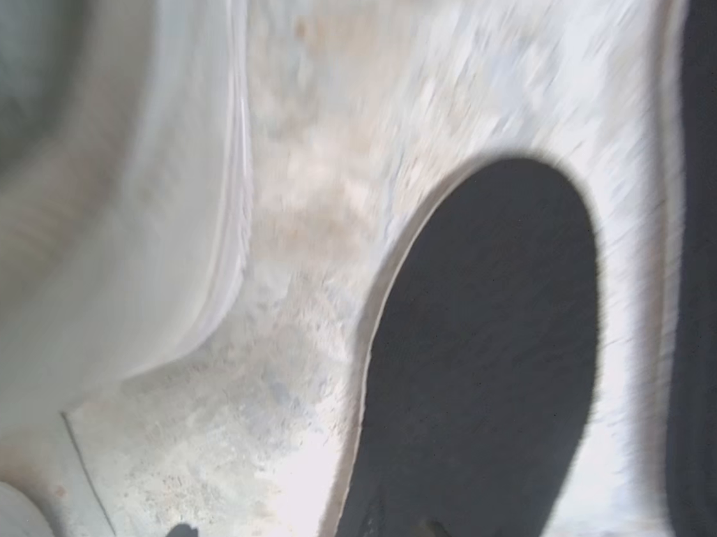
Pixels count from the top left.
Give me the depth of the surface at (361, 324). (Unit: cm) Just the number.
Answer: 14.7
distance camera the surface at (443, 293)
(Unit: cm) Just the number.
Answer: 14.5
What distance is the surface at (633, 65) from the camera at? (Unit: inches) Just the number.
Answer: 6.1
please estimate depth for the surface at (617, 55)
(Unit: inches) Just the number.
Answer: 6.1
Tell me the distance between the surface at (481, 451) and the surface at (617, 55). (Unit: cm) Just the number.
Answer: 12.9
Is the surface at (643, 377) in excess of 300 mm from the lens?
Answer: No
